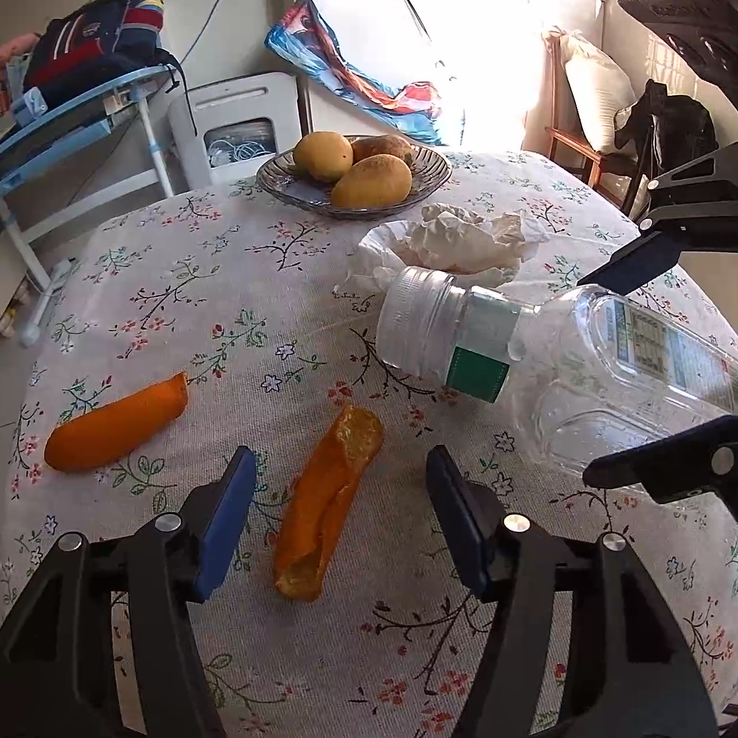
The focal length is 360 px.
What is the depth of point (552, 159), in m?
1.01
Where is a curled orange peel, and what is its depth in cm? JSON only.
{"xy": [326, 502], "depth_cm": 10.3}
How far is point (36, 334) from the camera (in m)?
0.84
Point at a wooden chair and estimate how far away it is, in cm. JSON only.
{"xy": [583, 150], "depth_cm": 82.0}
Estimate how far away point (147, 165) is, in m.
0.90
